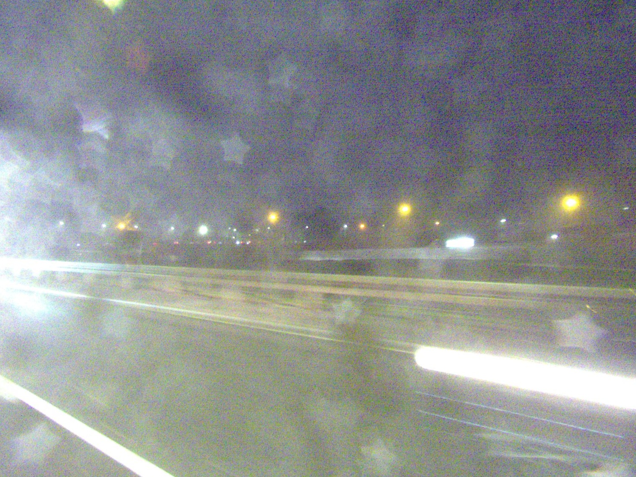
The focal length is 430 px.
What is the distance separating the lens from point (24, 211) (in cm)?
5137

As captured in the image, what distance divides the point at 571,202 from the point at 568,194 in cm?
41

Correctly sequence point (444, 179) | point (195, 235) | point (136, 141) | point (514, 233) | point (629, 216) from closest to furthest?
point (136, 141), point (514, 233), point (629, 216), point (444, 179), point (195, 235)

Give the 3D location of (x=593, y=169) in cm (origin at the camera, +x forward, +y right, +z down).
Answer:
(1115, 689, -169)

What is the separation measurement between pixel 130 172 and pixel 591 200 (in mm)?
11255

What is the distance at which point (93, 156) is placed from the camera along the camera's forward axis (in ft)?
9.78

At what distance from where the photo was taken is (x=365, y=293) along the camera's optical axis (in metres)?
6.50

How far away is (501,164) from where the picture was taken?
11497 mm

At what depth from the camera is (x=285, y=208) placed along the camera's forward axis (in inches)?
863

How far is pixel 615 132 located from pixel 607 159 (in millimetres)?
982

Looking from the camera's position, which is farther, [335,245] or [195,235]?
[195,235]

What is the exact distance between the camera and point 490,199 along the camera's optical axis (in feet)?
40.8

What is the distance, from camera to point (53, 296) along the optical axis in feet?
36.7

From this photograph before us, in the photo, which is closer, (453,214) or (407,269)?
(407,269)

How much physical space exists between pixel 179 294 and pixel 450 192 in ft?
28.4

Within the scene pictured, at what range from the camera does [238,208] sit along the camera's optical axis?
22534mm

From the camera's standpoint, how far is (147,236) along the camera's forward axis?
1877cm

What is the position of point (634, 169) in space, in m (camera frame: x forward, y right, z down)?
(10.90, 7.69, -1.64)

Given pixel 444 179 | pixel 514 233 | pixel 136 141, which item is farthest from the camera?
pixel 444 179

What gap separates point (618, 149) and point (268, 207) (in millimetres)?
14715

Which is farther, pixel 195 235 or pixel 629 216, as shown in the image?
pixel 195 235

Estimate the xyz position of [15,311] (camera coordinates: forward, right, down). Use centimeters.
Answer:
(867, -645, 151)

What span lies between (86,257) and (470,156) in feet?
61.5
